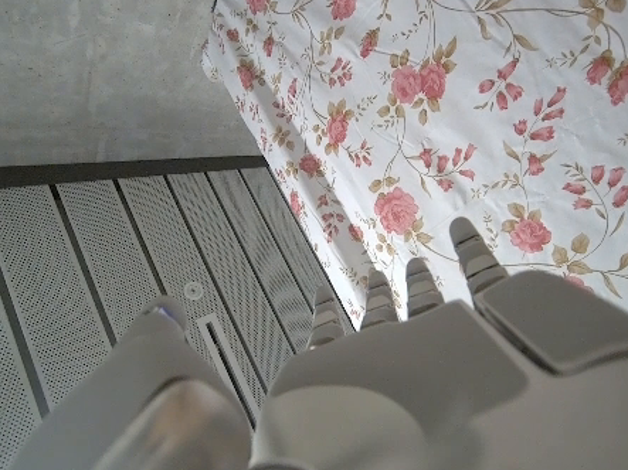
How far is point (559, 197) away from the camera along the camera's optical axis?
0.41m

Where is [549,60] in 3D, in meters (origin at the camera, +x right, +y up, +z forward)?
(0.310, 0.211, 0.404)

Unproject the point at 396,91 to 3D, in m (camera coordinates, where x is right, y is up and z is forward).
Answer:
(0.147, 0.233, 0.557)

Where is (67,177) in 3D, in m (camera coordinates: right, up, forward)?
(-0.927, 0.197, 1.251)

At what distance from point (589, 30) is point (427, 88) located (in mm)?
207

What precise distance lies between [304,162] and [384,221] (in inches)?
10.02

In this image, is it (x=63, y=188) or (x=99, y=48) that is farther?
(x=63, y=188)

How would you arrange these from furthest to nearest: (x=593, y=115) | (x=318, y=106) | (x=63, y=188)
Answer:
(x=63, y=188) → (x=318, y=106) → (x=593, y=115)

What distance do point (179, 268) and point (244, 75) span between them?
2.574 ft

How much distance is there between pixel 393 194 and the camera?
0.58m

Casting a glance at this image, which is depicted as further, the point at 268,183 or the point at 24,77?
the point at 268,183

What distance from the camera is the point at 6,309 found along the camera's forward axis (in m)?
0.97

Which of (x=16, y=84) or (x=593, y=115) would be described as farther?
(x=16, y=84)

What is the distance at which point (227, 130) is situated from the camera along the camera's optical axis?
1.61 m

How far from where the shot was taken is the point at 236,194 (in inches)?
66.23

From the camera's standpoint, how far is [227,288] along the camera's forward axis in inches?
54.50

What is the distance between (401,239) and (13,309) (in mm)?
1143

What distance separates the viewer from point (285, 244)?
5.574 ft

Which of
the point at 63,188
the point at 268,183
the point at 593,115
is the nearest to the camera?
the point at 593,115

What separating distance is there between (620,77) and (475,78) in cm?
16.7

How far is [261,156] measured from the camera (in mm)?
1936

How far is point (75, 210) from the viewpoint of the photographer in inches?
47.70

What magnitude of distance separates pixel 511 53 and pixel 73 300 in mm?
1308
